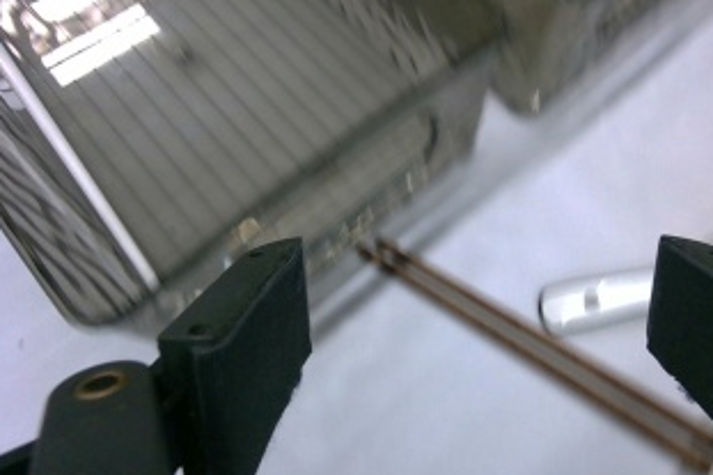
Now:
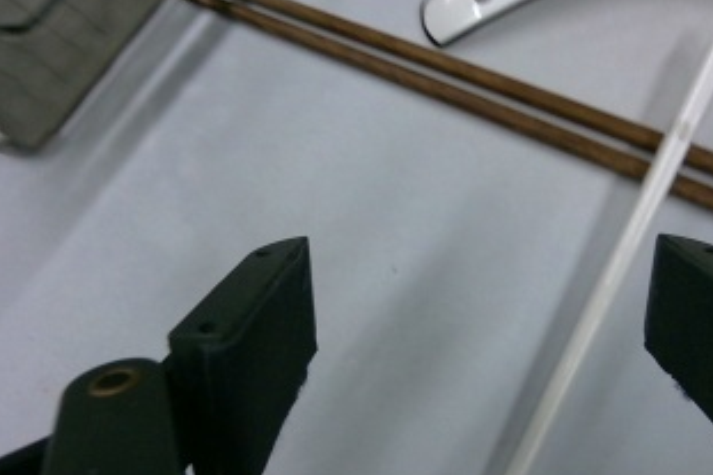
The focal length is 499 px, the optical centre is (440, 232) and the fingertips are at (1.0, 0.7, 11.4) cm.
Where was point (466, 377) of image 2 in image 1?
out of view
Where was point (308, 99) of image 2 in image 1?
[439, 354]
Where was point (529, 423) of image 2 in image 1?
out of view
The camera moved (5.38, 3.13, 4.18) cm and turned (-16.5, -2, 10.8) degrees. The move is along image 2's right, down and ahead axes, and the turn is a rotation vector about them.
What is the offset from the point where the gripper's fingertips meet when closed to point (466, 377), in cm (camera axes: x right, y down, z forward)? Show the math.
Same point in image 1: out of view, so can't triangulate
Depth: about 15.3 cm
Right of the camera = (x - centre x) * depth / focal length = (466 - 440) * 15.3 / 499 = 0.8 cm
Down from the camera = (y - centre y) * depth / focal length = (377 - 232) * 15.3 / 499 = 4.4 cm
Offset = (right, down, depth) - fingertips = (0.8, 4.4, 15.3) - (1.0, 0.7, 11.4) = (-0.2, 3.7, 3.9) cm
Between the fingers? no
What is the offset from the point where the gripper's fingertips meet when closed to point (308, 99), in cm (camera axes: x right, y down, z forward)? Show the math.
Same point in image 1: (439, 354)
Lens distortion: small
Corrected for the turn = (439, 354) rotated by (16.5, 2, -10.8) degrees = (465, 205)
Shift in x = 465 - 308 = 157 px
Pixels from centre = 465 - 440 = 25 px
Depth = (focal length * move right - pixels from centre * move ahead) / shift = (499 * 5.38 - 25 * 4.18) / 157 = (2684.62 - 104.5) / 157 = 2580.12 / 157 = 16.4 cm
Right of the camera = (x - centre x) * depth / focal length = (308 - 440) * 16.4 / 499 = -4.3 cm
Down from the camera = (y - centre y) * depth / focal length = (99 - 232) * 16.4 / 499 = -4.4 cm
Offset = (right, down, depth) - fingertips = (-4.3, -4.4, 16.4) - (1.0, 0.7, 11.4) = (-5.3, -5.1, 5.0) cm
Between the fingers? no
